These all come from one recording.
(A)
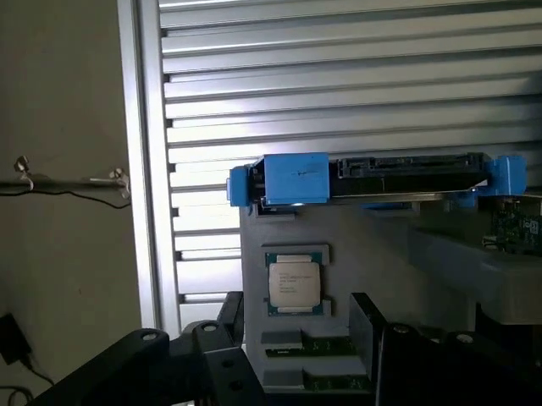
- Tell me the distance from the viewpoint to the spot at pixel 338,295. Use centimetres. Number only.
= 28.9
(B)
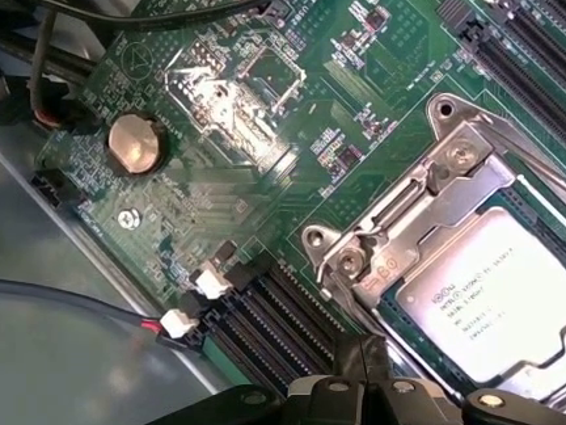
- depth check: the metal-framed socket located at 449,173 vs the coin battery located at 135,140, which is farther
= coin battery
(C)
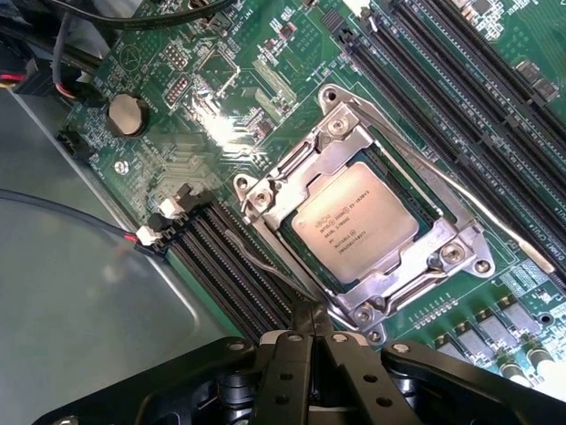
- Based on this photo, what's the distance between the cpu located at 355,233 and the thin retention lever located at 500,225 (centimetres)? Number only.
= 5.5
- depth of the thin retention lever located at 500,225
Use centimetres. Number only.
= 13.8
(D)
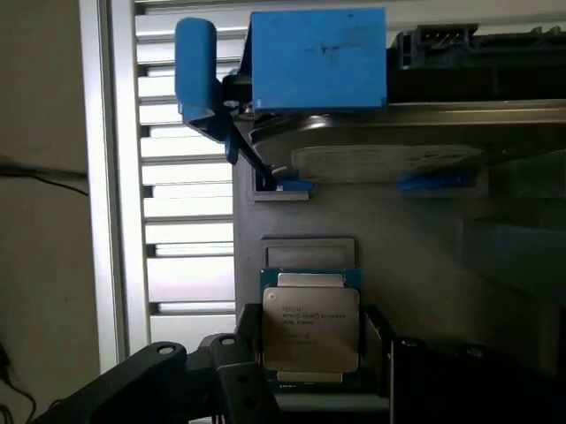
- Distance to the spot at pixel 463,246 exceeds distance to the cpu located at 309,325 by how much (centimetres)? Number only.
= 6.9
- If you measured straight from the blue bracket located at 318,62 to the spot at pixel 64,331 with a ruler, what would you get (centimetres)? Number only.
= 131.6
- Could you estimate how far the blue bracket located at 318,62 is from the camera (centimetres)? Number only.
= 6.5
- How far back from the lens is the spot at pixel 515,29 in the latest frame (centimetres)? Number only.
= 21.7
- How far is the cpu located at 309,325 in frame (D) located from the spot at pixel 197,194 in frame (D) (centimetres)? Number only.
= 12.4
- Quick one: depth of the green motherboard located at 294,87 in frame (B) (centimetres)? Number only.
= 16.1
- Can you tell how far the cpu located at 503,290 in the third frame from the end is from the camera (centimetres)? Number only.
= 14.2
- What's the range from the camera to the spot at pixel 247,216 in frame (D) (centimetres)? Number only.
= 22.2
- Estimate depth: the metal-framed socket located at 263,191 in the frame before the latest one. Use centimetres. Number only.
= 16.3
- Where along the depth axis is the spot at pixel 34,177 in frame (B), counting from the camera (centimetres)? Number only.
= 18.9
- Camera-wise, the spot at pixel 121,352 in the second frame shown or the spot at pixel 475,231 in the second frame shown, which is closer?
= spot at pixel 475,231 in the second frame shown
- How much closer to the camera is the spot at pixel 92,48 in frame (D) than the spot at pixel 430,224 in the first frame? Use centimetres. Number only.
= 5.5
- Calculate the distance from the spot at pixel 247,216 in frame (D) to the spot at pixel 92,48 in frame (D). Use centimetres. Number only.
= 15.1
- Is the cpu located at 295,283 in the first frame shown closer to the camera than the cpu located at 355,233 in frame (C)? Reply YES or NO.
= NO
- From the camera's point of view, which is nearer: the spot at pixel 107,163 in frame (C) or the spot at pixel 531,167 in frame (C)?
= spot at pixel 531,167 in frame (C)
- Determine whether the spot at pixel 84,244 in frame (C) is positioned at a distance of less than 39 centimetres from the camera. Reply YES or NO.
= YES
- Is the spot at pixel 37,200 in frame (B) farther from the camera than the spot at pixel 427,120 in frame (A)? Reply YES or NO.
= NO
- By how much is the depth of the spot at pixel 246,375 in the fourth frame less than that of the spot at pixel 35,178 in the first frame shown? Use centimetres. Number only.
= 41.7
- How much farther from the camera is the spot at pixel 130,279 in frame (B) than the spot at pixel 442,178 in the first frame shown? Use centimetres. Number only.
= 5.8
